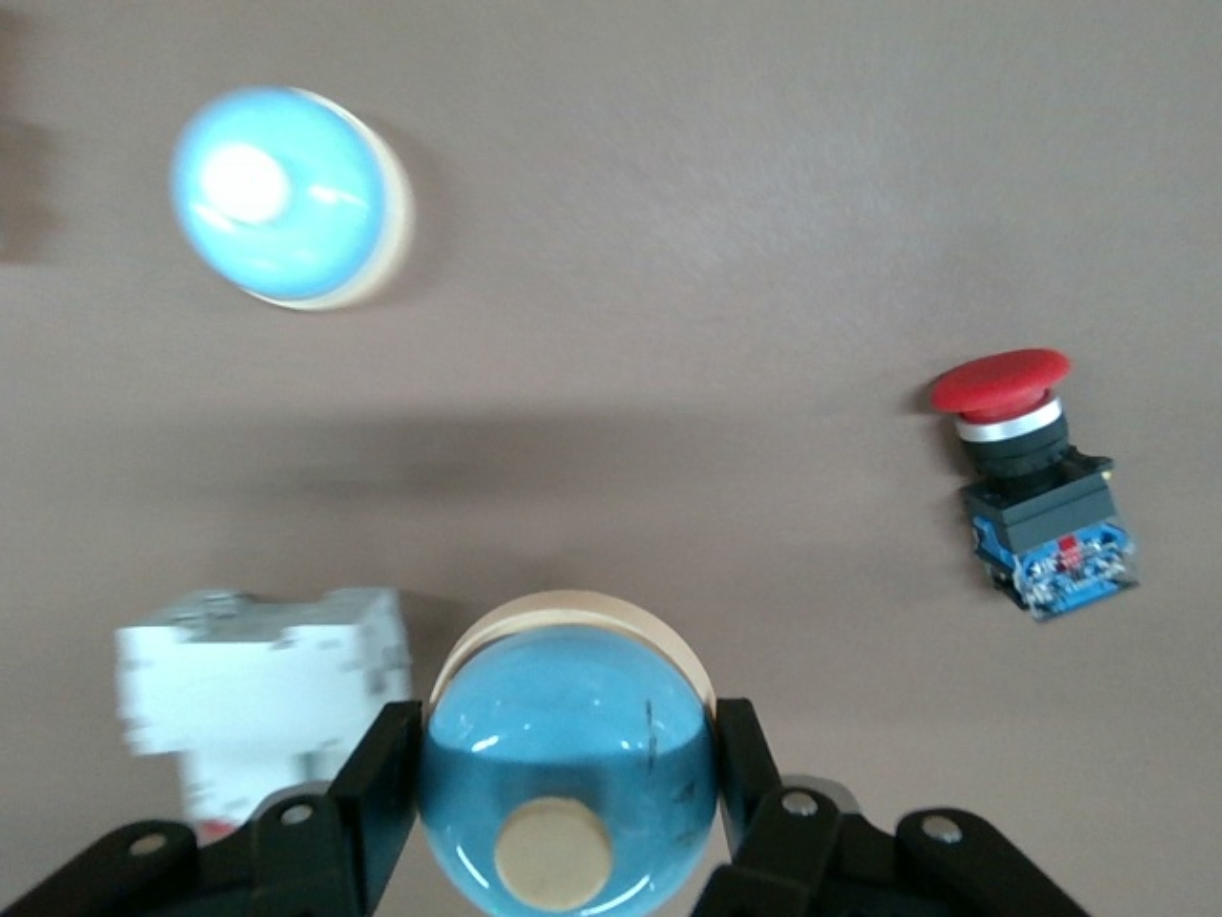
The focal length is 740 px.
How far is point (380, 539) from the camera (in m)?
0.256
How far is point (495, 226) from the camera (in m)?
0.236
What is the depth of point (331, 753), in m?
0.231
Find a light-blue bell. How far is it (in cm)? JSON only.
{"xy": [294, 205], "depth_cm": 20.0}
